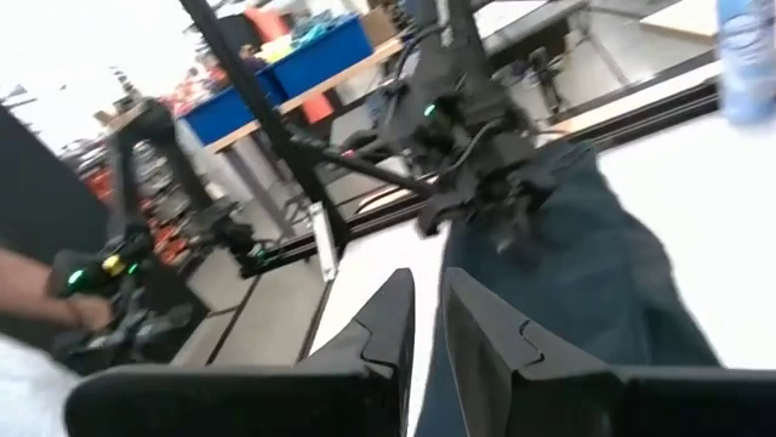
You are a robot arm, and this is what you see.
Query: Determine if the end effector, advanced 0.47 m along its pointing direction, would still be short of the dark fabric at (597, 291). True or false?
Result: False
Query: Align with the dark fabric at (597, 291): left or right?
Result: I'd say right.
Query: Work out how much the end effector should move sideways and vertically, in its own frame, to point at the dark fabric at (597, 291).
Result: It's 0.186 m right and 0.138 m down.
